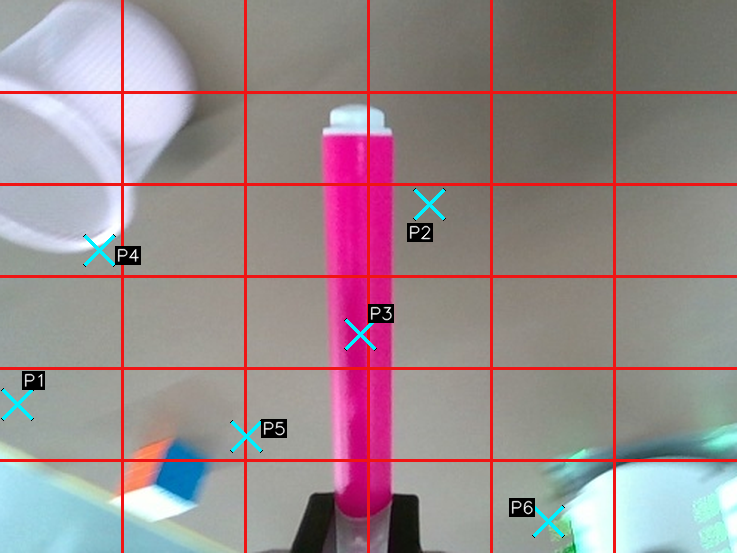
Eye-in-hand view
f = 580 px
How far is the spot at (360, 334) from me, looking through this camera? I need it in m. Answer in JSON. {"result_m": 0.131}
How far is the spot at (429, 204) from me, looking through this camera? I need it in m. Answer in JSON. {"result_m": 0.365}
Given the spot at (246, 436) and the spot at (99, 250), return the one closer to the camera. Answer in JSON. {"result": "spot at (99, 250)"}
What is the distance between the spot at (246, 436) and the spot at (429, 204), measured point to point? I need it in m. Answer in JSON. {"result_m": 0.371}
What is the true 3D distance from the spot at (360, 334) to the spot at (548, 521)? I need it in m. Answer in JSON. {"result_m": 0.655}
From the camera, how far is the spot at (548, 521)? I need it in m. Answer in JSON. {"result_m": 0.676}
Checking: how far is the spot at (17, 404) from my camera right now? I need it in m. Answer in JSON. {"result_m": 0.621}
